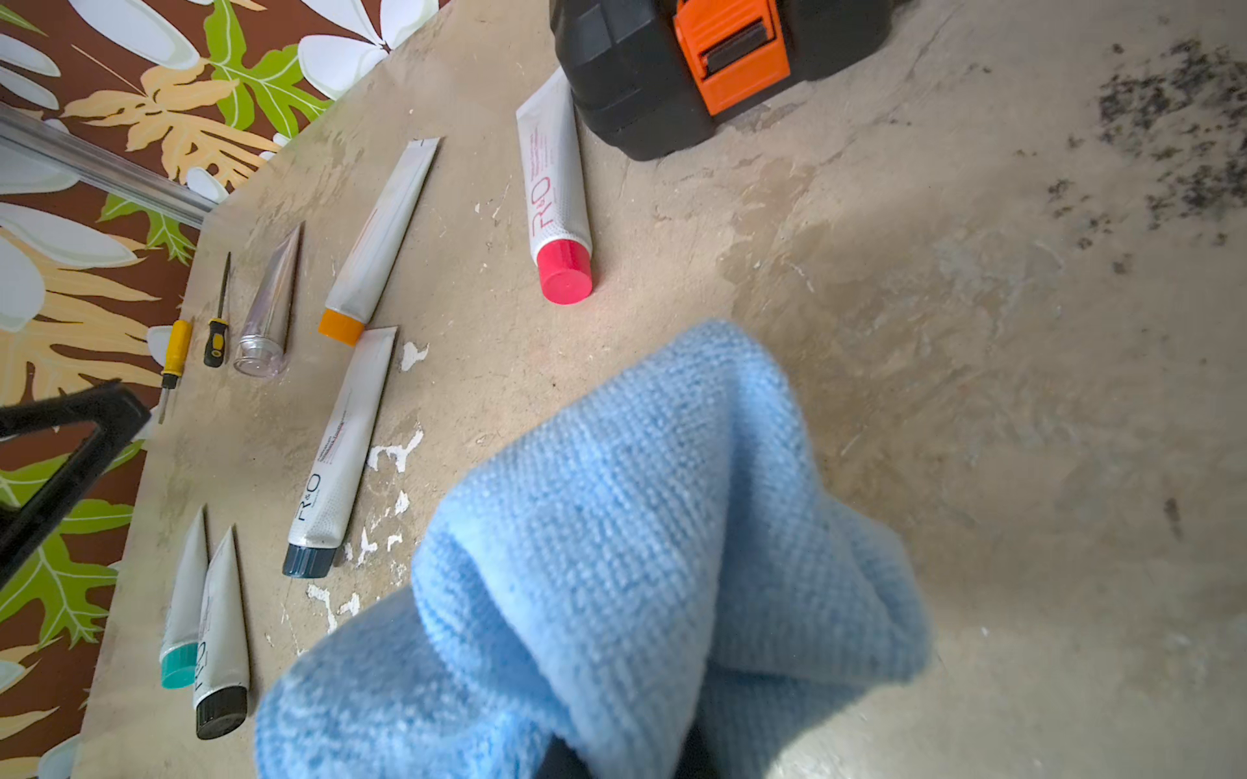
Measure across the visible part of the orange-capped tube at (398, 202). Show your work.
True size ≈ 15.5 cm
Opposite edges: (343, 318), (429, 138)
Apparent size = √((429 − 343)² + (318 − 138)²) = 199 px
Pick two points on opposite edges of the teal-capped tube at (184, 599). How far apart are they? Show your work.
True size ≈ 15.5 cm
Opposite edges: (174, 689), (195, 516)
Apparent size = √((195 − 174)² + (689 − 516)²) = 174 px
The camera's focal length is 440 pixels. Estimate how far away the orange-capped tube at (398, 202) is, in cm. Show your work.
Distance from the camera = focal length × true size / apparent size = 440 × 15.5 / 199 = 34.3 cm
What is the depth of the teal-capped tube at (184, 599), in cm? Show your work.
Distance from the camera = focal length × true size / apparent size = 440 × 15.5 / 174 = 39.2 cm
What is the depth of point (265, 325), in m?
0.418
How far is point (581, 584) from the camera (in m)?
0.065
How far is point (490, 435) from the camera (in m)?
0.263
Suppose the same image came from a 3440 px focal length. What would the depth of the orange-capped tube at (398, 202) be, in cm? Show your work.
Distance from the camera = focal length × true size / apparent size = 3440 × 15.5 / 199 = 267.9 cm
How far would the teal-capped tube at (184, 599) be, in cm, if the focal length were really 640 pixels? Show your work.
Distance from the camera = focal length × true size / apparent size = 640 × 15.5 / 174 = 57.0 cm
